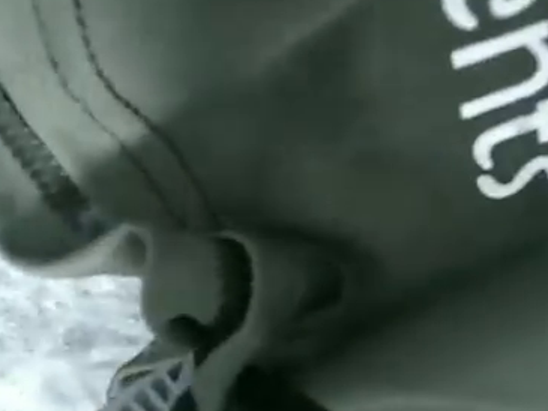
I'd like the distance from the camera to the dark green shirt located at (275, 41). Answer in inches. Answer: 3.9 in.
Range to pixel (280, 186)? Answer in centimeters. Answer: 11.5 cm.
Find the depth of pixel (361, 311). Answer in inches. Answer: 5.0 in.
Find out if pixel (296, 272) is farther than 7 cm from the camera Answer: Yes.
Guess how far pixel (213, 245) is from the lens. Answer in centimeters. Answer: 11.6 cm.
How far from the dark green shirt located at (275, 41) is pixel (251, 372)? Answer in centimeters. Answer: 6.2 cm.
